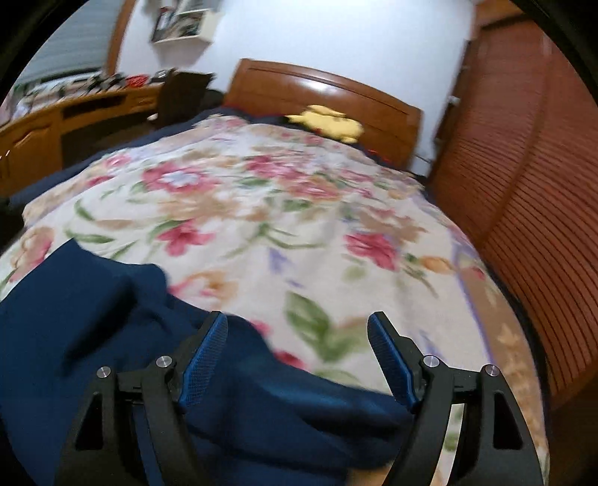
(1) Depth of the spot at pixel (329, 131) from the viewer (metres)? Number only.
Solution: 1.236
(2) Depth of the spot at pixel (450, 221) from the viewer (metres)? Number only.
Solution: 0.654
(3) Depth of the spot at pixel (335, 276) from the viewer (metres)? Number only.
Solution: 0.387
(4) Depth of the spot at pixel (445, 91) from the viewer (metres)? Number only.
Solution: 1.125
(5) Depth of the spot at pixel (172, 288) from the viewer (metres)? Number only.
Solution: 0.284
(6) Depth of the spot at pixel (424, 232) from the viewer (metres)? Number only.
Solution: 0.579
